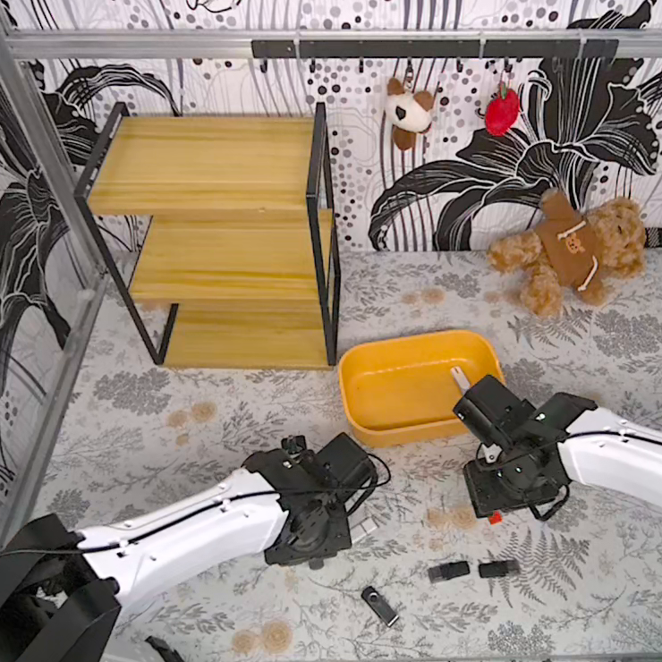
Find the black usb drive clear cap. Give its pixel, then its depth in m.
(440, 572), 0.860 m
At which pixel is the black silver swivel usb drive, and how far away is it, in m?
(385, 612), 0.825 m
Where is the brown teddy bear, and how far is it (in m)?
(574, 250), 1.133 m
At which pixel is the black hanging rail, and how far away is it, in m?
(589, 50), 0.927 m
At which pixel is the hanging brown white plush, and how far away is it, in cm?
(409, 114), 96.2 cm
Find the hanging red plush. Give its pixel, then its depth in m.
(503, 111), 0.963 m
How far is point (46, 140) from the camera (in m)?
1.040
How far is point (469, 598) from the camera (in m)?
0.843
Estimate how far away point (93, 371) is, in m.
1.075
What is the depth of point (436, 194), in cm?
118.2
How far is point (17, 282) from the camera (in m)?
1.015
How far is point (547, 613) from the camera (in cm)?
83.0
